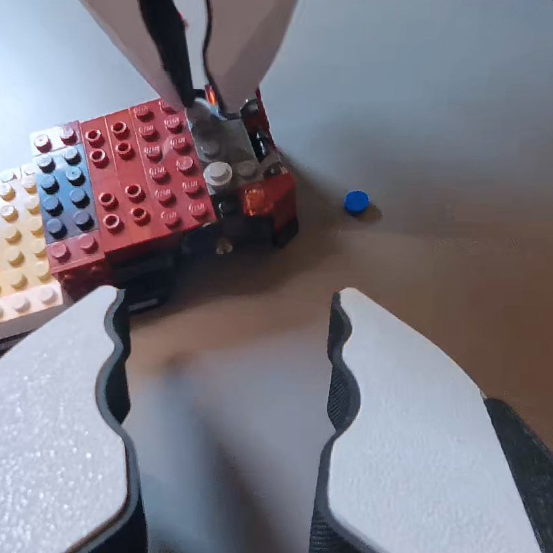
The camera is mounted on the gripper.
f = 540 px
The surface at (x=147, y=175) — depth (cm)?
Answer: 15.9cm
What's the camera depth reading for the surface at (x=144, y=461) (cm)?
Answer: 14.5cm
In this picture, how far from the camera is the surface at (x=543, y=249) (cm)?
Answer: 17.0cm
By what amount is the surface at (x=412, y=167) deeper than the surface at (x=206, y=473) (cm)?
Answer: 4.4cm
